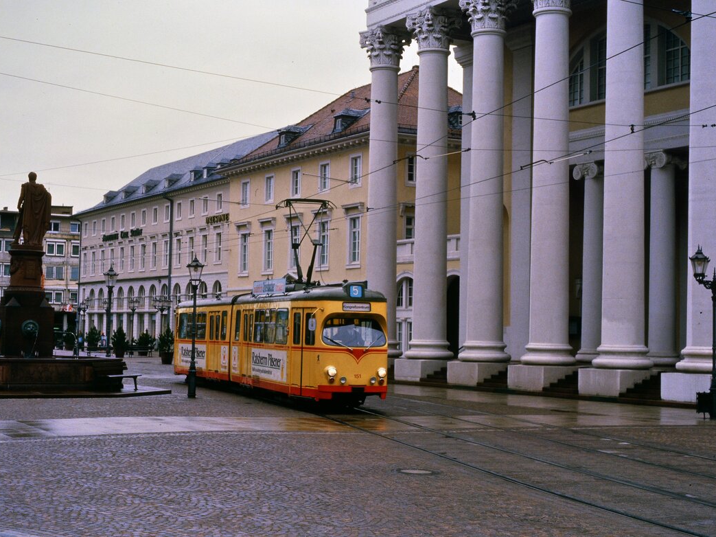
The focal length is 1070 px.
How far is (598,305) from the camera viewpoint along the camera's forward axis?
39935mm

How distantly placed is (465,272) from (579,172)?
6.28 metres

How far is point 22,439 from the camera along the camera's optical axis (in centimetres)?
1714

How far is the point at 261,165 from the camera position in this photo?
2660 inches

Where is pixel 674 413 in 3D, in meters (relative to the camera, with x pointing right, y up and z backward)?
(7.96, -3.65, -26.97)

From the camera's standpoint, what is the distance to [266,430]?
2005cm

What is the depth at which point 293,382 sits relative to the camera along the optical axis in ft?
86.1

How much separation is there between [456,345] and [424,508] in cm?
3995

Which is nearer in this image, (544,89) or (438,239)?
(544,89)

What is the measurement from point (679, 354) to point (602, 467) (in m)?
23.6

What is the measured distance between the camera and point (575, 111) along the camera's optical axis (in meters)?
41.5

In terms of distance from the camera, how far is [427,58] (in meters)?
40.7

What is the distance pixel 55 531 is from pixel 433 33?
33444 millimetres

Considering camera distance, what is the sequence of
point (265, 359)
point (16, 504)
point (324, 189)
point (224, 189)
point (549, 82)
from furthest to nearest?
point (224, 189)
point (324, 189)
point (549, 82)
point (265, 359)
point (16, 504)

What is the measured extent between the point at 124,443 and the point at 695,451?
376 inches

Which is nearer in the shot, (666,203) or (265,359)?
(265,359)

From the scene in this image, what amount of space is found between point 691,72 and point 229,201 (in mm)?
46750

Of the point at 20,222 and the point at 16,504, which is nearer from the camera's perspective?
the point at 16,504

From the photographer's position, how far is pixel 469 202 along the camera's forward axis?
40.6m

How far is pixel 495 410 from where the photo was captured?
26983 mm

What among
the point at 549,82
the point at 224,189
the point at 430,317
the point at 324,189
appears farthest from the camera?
the point at 224,189

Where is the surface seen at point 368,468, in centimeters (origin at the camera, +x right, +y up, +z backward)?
(15, -276, -1480)

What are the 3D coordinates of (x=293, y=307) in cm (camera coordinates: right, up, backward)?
(-161, -97, -2670)
